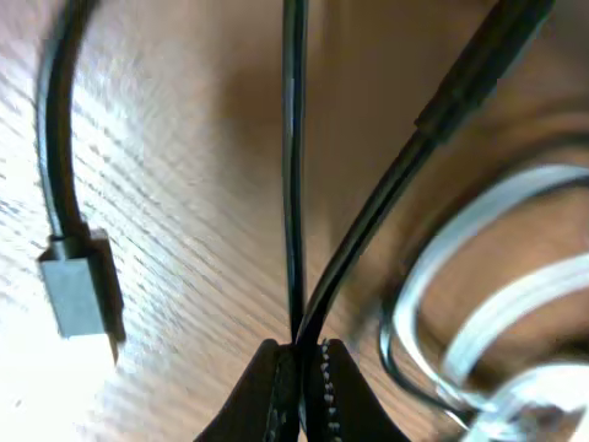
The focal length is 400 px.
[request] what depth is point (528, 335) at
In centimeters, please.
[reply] 15.5 cm
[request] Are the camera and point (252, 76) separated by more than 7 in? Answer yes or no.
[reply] no
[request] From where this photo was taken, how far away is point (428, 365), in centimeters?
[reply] 15.2 cm
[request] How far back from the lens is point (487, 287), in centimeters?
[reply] 14.2 cm
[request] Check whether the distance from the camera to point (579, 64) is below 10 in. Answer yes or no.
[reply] yes
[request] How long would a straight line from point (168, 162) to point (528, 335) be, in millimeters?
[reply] 149 mm
